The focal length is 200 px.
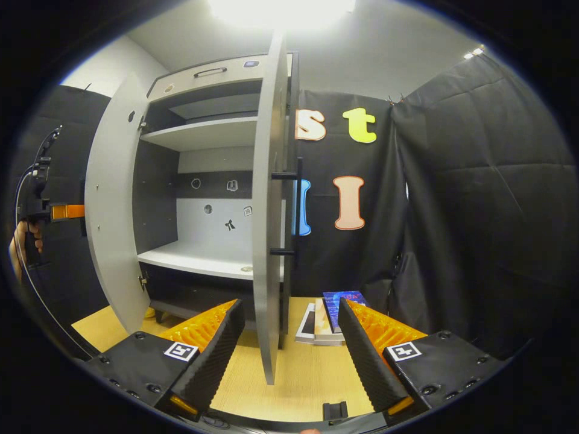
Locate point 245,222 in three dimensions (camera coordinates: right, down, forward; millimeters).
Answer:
(-171, 25, 744)

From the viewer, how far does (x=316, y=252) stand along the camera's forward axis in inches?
38.60

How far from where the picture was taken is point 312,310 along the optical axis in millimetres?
740

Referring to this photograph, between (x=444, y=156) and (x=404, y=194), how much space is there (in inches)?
14.74

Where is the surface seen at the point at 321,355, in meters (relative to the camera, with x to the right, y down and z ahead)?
(0.102, 0.508, 0.469)

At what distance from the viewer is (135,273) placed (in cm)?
43.4

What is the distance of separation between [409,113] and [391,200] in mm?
583

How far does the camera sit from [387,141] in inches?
37.07

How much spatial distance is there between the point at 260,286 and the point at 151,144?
25.87 inches

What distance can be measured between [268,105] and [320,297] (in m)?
1.066

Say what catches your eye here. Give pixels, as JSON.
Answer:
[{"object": "wooden tabletop", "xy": [304, 374]}, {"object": "shoe cabinet", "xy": [207, 78]}]

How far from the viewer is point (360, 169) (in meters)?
0.960

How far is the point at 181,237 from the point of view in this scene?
760mm

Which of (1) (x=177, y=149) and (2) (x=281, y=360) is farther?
(1) (x=177, y=149)

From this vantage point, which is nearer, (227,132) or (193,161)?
(227,132)

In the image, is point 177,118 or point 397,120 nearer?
point 177,118

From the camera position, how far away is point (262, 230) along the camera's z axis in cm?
18.9

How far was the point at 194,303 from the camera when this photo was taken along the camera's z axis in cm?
55.5
